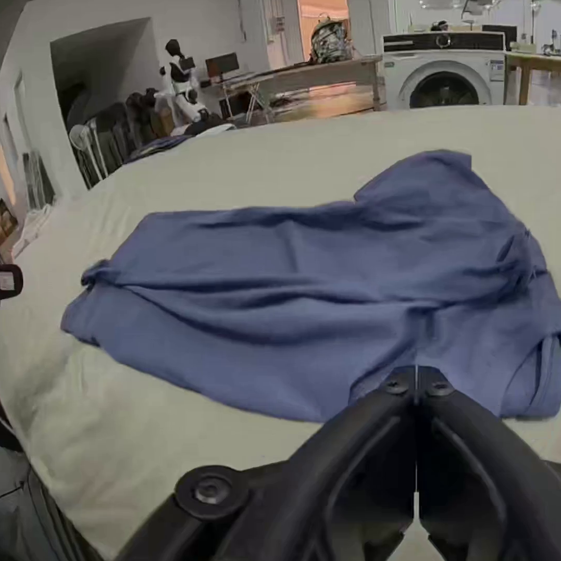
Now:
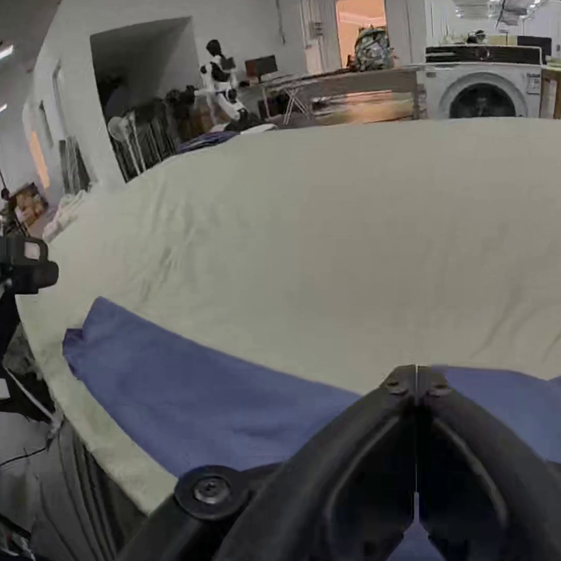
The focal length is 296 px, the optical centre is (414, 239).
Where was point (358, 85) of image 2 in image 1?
[317, 79]
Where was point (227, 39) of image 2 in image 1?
[187, 38]
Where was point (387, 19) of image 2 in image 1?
[349, 12]
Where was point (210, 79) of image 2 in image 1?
[170, 80]
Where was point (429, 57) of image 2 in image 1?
[387, 46]
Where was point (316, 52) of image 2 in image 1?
[278, 48]
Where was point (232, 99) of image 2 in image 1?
[192, 99]
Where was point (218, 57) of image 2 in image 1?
[177, 57]
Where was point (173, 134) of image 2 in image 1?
[136, 139]
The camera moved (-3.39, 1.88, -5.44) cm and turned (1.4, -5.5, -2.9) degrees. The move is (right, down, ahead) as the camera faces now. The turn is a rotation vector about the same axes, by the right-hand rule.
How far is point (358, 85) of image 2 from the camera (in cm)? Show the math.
In image 1: (317, 79)
Lens distortion: too large to triangulate
Depth by eye ≈ 157.4 cm
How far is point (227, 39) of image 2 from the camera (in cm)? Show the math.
In image 1: (187, 38)
Lens distortion: too large to triangulate
Depth by eye ≈ 395.6 cm
